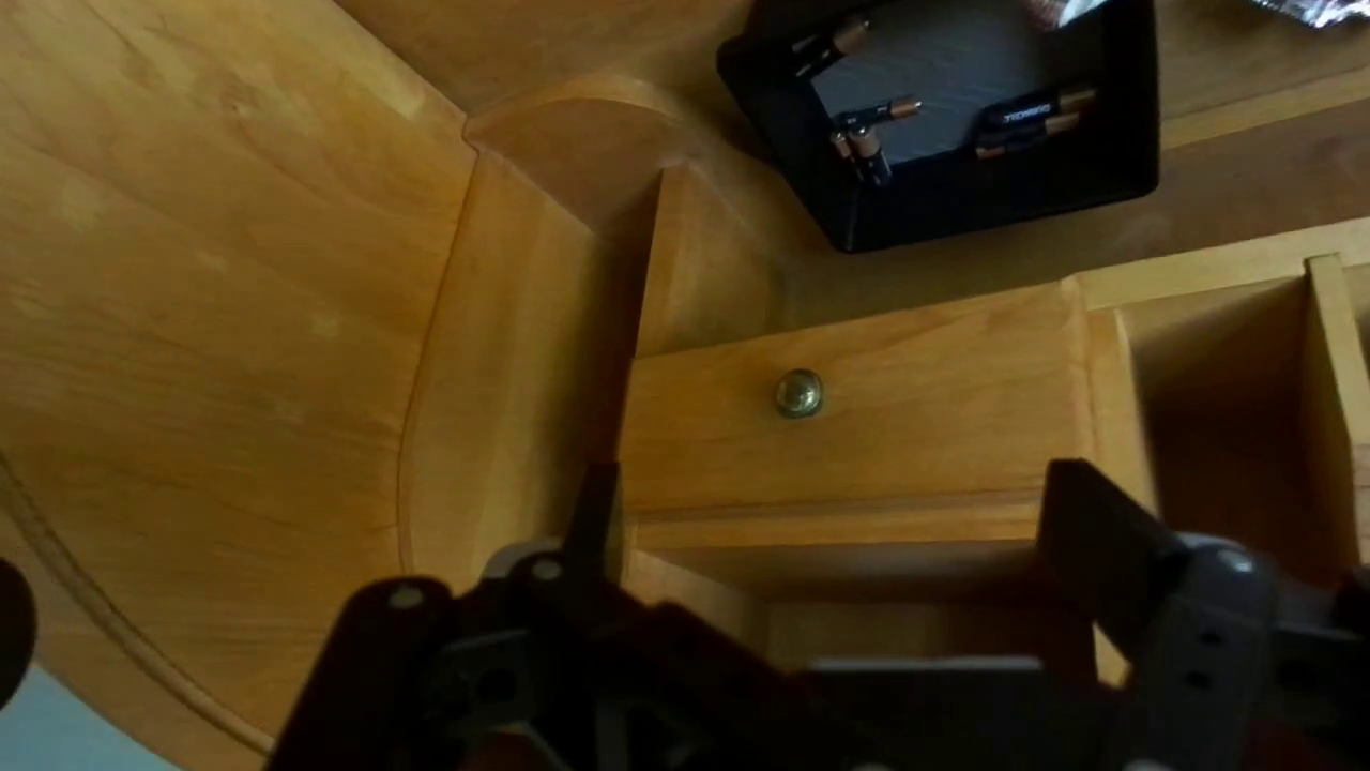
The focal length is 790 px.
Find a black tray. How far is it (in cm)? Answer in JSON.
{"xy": [994, 198], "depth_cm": 43.0}
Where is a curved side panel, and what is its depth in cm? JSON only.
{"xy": [214, 321], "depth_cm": 33.7}
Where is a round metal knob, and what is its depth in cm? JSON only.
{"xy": [797, 392], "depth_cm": 31.3}
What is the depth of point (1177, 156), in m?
0.420
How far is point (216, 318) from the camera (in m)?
0.338
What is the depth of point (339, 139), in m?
0.399
